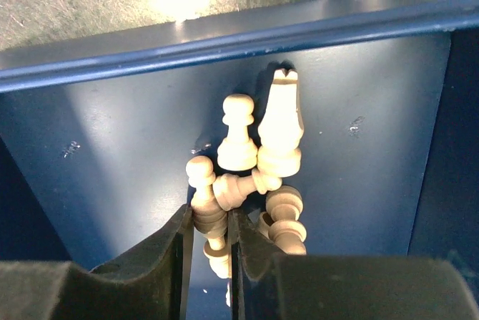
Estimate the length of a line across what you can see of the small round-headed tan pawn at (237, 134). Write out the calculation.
Real size ≈ 2.9 cm
Edge pixels: (237, 94), (237, 170)
Size in pixels = 170 - 94 = 76 px
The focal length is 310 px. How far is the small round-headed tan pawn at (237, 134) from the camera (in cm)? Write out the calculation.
Depth = focal length * real size / size in pixels = 310 * 2.9 / 76 = 11.8 cm
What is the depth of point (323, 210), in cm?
14.6
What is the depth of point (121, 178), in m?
0.146
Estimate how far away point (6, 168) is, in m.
0.140
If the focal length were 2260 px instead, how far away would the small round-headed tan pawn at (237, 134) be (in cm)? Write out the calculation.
Depth = focal length * real size / size in pixels = 2260 * 2.9 / 76 = 86.2 cm
